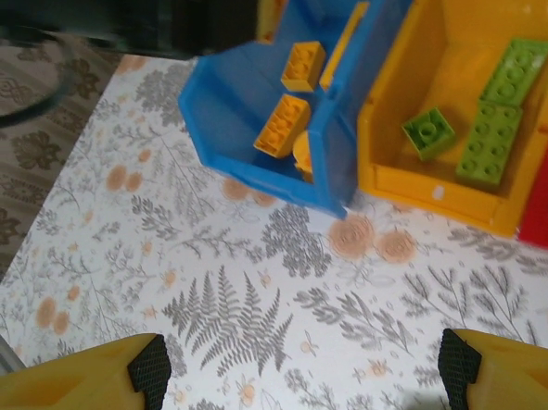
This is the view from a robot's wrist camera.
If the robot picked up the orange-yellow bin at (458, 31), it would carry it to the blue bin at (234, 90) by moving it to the left in the frame.
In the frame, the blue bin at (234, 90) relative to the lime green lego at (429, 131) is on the left.
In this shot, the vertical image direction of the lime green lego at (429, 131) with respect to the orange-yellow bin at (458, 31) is down.
